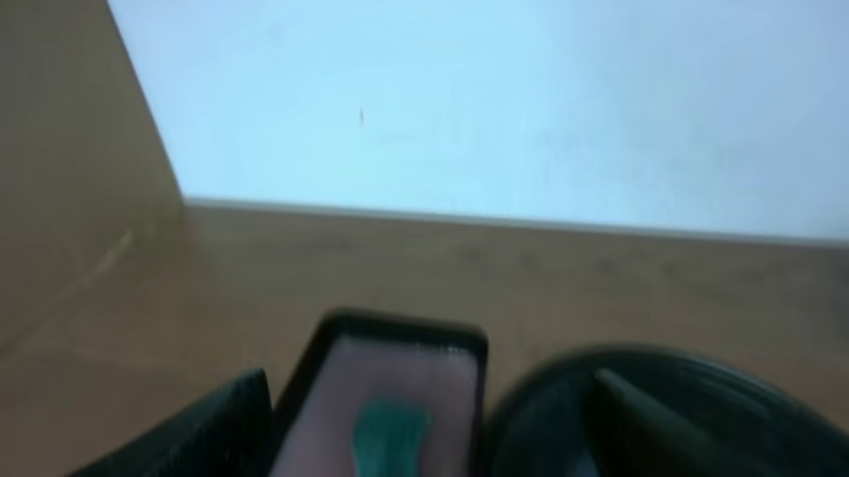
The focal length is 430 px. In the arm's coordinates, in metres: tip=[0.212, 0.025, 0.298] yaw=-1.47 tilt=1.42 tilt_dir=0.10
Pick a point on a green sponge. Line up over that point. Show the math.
Green sponge: pixel (393, 423)
Where the gripper would land: below the image
Error right in the image ≈ -0.029 m
Error up in the image ≈ 0.165 m
Image right, in the arm's axes = (cos(yaw), sin(yaw)) = (cos(-1.47), sin(-1.47)) = (0.101, -0.995)
Image up, in the arm's axes = (-sin(yaw), cos(yaw)) = (0.995, 0.101)
Move = error right × image right + error up × image up = -0.029 × (0.101, -0.995) + 0.165 × (0.995, 0.101) = (0.161, 0.046) m
Target = tip + move = (0.212, 0.025) + (0.161, 0.046) = (0.373, 0.071) m
Length of the move = √(0.161² + 0.046²) = 0.167 m
Already lined up (within 0.02 m)? 0.167 ≥ 0.02, so no
